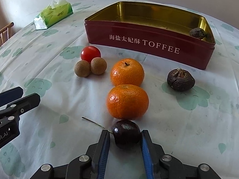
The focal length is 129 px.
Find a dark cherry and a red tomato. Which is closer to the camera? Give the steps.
Dark cherry: at (126, 133), depth ≈ 11.0 cm
Red tomato: at (90, 53), depth ≈ 17.8 cm
Compare the depths: 11.0 < 17.8
Closer: dark cherry
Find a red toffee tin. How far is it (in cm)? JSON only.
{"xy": [146, 46], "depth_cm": 19.7}
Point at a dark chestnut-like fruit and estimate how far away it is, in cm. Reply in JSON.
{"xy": [181, 80], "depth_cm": 14.7}
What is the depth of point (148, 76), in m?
0.176
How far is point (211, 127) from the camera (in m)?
0.128
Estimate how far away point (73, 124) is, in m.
0.140
